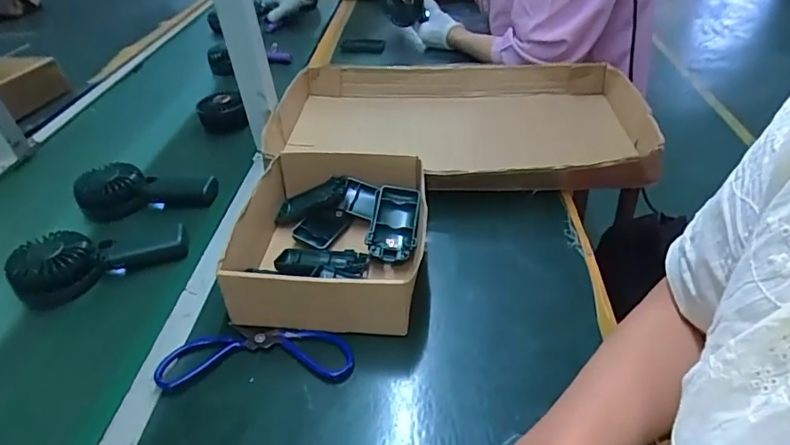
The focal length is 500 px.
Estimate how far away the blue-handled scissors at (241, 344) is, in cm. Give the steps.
Edge pixels: (155, 368), (354, 357)
True size across the view ≈ 18.2 cm
Apparent size = √((354 - 155)² + (368 - 357)²) = 199 px
Distance from the camera = focal length · true size / apparent size = 500 · 18.2 / 199 = 45.7 cm
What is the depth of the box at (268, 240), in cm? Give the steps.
Edge pixels: (226, 247), (425, 247)
True size across the view ≈ 21.4 cm
Apparent size = 425 - 226 = 199 px
Distance from the camera = focal length · true size / apparent size = 500 · 21.4 / 199 = 53.8 cm
